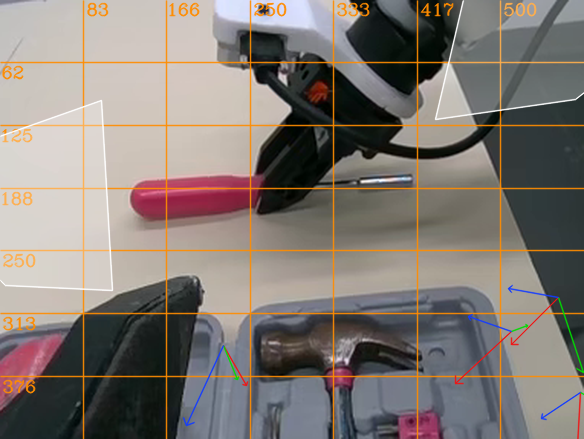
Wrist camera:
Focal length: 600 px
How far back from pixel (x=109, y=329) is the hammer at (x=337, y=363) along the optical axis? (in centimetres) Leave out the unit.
18.6
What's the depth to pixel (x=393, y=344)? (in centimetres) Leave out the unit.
26.0
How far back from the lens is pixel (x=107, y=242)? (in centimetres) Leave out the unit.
37.5
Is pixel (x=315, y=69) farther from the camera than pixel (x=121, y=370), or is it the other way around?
pixel (x=315, y=69)
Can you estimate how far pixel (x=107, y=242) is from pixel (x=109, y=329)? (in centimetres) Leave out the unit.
31.3
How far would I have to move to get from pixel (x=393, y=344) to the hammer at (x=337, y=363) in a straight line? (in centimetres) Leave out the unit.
2.6
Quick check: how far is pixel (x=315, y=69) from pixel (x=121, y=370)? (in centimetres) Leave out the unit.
25.2
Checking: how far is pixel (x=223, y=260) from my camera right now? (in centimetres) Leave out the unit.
34.7
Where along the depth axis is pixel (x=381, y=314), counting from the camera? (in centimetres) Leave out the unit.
27.5
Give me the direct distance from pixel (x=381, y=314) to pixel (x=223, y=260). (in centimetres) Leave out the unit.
10.9
